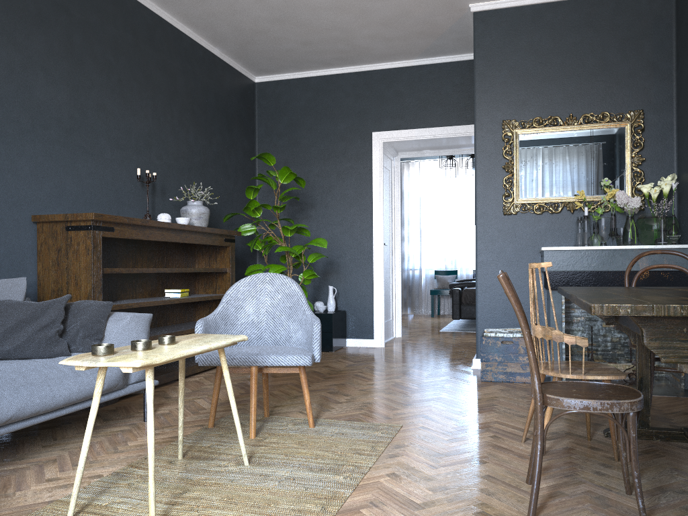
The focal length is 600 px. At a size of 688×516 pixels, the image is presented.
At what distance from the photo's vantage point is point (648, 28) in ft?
14.9

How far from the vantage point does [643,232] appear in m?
4.32

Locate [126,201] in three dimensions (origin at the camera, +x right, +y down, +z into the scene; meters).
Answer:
(-1.65, -0.50, 4.52)

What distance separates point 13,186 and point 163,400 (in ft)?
5.16

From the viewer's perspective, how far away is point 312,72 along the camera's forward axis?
6521 millimetres

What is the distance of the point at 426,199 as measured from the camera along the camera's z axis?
421 inches

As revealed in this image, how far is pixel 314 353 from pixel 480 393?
145 centimetres

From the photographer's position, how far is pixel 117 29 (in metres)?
4.44

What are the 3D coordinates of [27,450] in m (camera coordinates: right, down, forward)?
(-1.46, 0.85, 2.75)

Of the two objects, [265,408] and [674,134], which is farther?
[674,134]

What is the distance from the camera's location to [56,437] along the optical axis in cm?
297

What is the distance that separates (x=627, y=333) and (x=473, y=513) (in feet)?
4.53

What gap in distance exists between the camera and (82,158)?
160 inches

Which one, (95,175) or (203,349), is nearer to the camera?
(203,349)

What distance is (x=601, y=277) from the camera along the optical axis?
13.5ft

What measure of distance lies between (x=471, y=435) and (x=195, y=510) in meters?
1.46

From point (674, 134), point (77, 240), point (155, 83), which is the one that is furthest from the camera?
point (155, 83)

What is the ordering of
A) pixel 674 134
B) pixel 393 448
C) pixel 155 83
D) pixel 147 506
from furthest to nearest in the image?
pixel 155 83 > pixel 674 134 > pixel 393 448 > pixel 147 506

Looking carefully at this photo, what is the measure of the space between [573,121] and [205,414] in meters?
3.51

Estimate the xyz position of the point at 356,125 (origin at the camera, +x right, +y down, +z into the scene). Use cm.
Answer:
(13, -153, 640)

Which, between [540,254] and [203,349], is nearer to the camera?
[203,349]

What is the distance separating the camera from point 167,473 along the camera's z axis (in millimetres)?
2418

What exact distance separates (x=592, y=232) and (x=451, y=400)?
1941 mm
